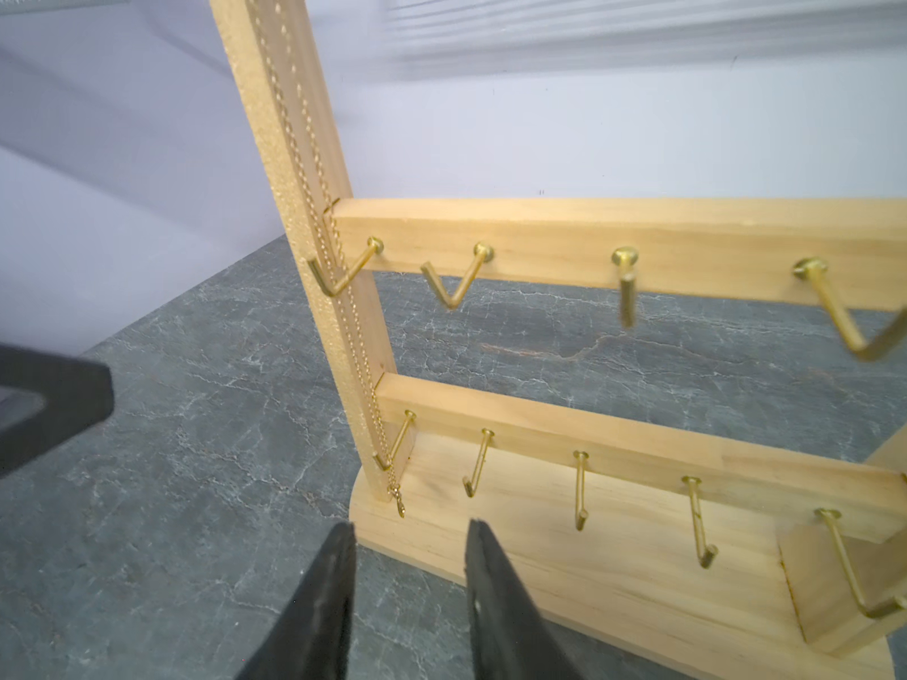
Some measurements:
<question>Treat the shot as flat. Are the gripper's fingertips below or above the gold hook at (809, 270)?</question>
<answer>below</answer>
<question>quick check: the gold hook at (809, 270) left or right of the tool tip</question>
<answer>right</answer>
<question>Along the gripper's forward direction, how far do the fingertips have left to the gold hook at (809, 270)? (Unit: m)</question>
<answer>0.024 m</answer>
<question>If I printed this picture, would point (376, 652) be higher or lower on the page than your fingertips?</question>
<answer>lower</answer>
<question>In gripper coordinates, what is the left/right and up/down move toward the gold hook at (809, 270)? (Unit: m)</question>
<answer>0.095 m right; 0.059 m up</answer>
